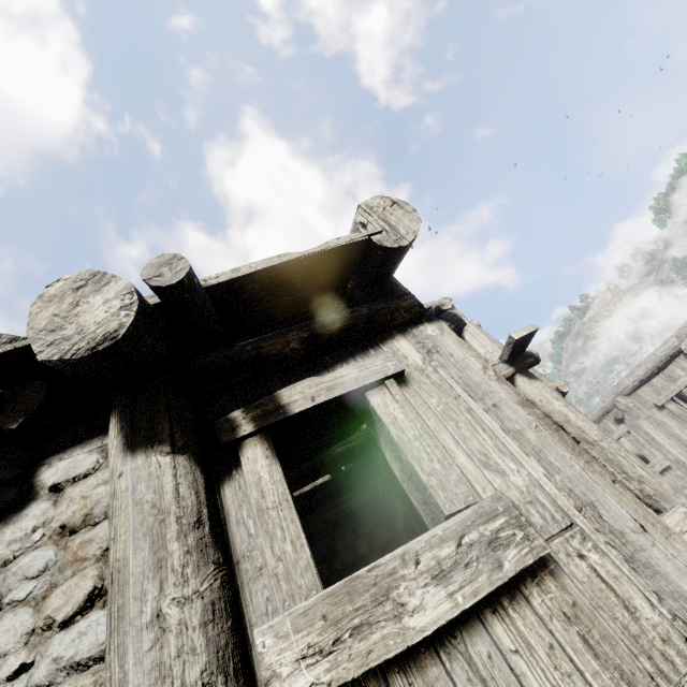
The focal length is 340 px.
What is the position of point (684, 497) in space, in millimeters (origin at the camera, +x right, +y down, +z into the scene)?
(4066, 1838, 4098)

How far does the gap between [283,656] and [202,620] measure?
1.22 ft

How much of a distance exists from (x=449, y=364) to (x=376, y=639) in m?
1.68

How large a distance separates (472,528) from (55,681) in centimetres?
190

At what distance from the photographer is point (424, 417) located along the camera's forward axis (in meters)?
2.30

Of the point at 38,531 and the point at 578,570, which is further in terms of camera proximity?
the point at 38,531

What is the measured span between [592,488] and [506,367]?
3.95m

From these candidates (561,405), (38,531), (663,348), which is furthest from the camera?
(663,348)

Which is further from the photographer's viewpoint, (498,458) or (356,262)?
(356,262)

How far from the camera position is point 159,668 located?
1.29 m

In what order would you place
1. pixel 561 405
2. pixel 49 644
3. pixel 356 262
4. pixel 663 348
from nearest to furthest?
pixel 49 644 → pixel 356 262 → pixel 561 405 → pixel 663 348

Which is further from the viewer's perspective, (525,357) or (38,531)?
(525,357)

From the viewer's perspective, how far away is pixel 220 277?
2.42 m

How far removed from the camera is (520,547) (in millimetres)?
1646

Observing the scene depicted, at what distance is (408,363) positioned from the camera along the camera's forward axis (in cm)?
267

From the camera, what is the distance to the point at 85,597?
1602 millimetres

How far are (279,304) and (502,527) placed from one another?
237 centimetres

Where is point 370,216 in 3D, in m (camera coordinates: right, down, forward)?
(0.23, -1.05, 2.84)

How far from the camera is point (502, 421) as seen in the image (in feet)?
7.23

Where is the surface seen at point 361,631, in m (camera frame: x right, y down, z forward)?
(0.08, 1.23, 1.47)

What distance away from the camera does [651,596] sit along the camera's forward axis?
1.58 metres

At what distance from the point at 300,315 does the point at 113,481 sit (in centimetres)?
223

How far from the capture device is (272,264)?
247 centimetres
